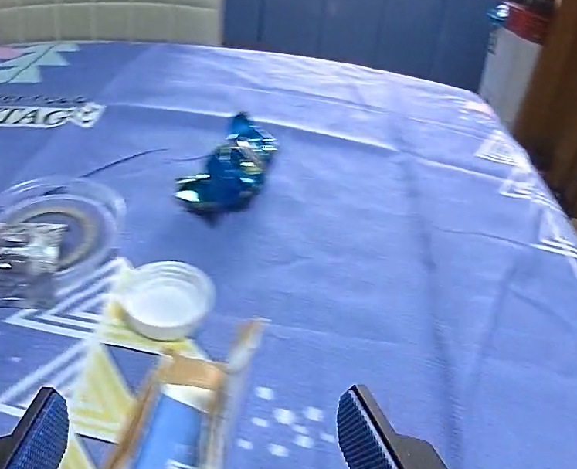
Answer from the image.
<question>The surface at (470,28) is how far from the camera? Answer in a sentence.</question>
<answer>The depth is 8.8 feet.</answer>
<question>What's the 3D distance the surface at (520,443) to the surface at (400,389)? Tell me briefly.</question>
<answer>About 0.2 feet, straight-line.</answer>
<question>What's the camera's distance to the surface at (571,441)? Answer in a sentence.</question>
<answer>The camera is 0.6 feet from the surface at (571,441).</answer>
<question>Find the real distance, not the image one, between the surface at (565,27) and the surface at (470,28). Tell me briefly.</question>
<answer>About 4.3 feet apart.</answer>
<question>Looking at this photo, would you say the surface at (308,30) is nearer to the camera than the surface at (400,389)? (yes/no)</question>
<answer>no</answer>
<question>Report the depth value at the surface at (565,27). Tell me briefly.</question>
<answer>4.9 feet, roughly.</answer>
